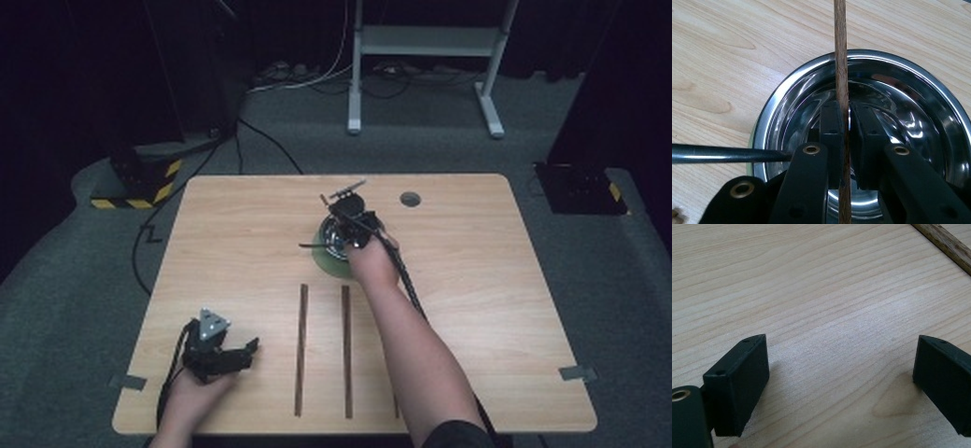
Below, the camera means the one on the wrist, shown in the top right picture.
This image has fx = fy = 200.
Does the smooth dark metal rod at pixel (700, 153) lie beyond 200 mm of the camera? No
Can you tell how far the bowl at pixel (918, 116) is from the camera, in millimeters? The depth is 146 mm.
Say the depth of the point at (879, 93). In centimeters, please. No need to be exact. I'd estimate 15 cm.
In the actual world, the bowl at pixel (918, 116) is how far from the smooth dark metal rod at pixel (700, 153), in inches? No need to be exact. Best guess: 5 in.
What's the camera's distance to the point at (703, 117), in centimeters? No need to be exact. 18 cm from the camera.
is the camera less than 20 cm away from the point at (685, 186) Yes
